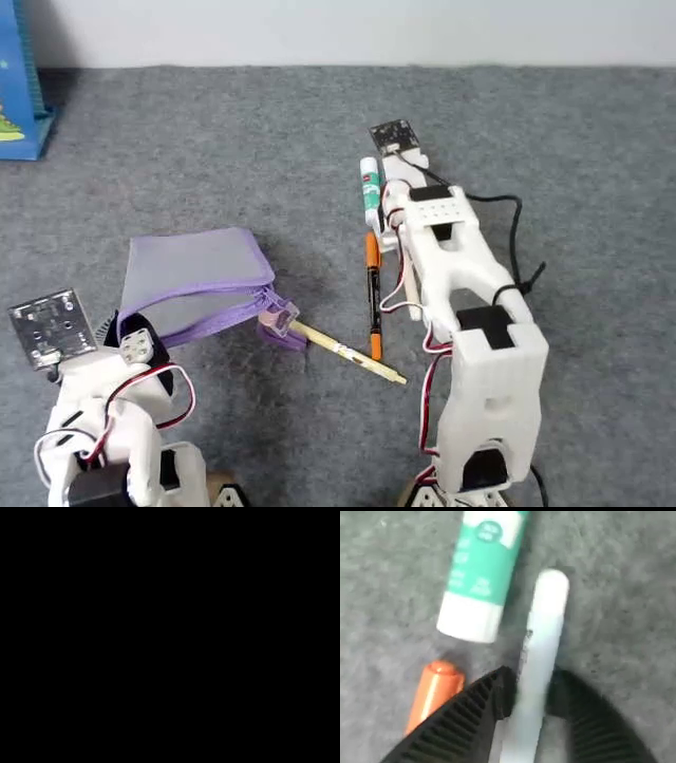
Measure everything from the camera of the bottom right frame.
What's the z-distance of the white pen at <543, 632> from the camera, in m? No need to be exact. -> About 0.11 meters
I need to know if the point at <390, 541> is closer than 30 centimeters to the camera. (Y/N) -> Y
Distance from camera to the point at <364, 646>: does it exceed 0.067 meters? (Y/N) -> Y
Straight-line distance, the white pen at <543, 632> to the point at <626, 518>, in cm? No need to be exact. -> About 5 centimeters
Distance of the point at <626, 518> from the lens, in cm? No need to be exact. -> About 11 centimeters
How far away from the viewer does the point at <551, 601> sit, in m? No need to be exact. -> About 0.11 meters
